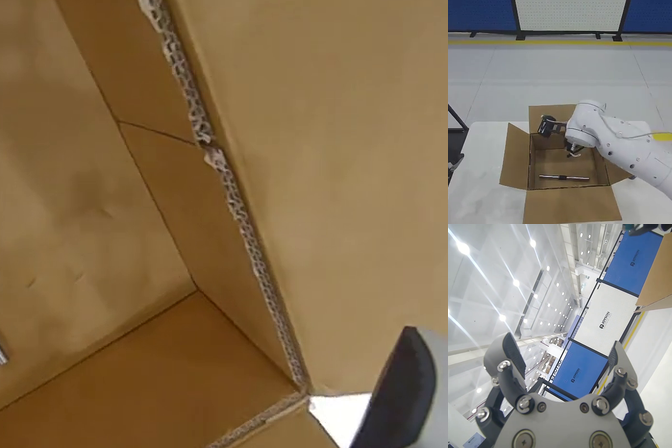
Pixel (44,343) sits 0.340 m from the camera.
Weighing pixel (264,375) against pixel (51,292) for camera distance, the nearer is pixel (264,375).
In the real scene, pixel (70,305) and pixel (44,343) are separated by 0.038 m, point to point.
Pixel (31,373) is at a depth of 0.341 m.
